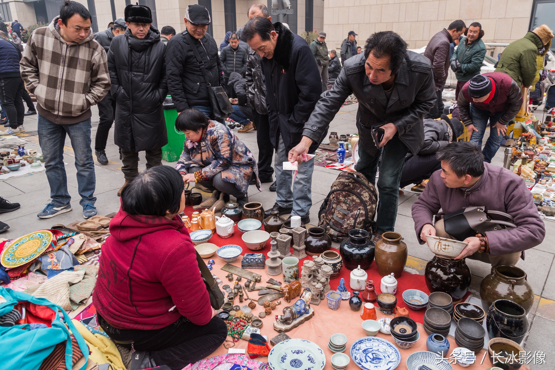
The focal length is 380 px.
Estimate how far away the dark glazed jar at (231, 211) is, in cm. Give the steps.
Edges: (222, 208), (240, 219)
True span ≈ 20.4 cm
Apparent span = √((240 − 222)² + (219 − 208)²) = 21 px
Distance from the camera = focal length × true span ÷ apparent span = 380 × 20.4 ÷ 21 = 369.1 cm
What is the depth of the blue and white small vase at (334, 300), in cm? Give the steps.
Edges: (333, 290), (333, 309)
True span ≈ 12.5 cm
Apparent span = 309 − 290 = 19 px
Distance from the camera = focal length × true span ÷ apparent span = 380 × 12.5 ÷ 19 = 250.0 cm
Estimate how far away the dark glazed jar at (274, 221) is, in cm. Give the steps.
Edges: (273, 210), (273, 231)
True span ≈ 18.9 cm
Apparent span = 231 − 210 = 21 px
Distance from the camera = focal length × true span ÷ apparent span = 380 × 18.9 ÷ 21 = 342.0 cm
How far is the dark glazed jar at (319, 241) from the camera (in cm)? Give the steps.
Edges: (317, 226), (317, 254)
True span ≈ 22.0 cm
Apparent span = 254 − 226 = 28 px
Distance from the camera = focal length × true span ÷ apparent span = 380 × 22.0 ÷ 28 = 298.6 cm
